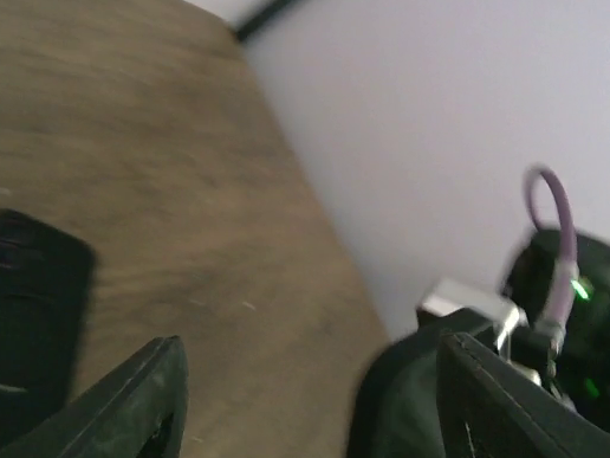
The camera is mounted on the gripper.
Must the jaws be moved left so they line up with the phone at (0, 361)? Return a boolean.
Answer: true
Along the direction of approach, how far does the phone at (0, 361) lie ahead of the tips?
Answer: The phone at (0, 361): 10.8 cm.
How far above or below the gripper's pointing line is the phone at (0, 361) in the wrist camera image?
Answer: That's 10.9 cm down, gripper frame.
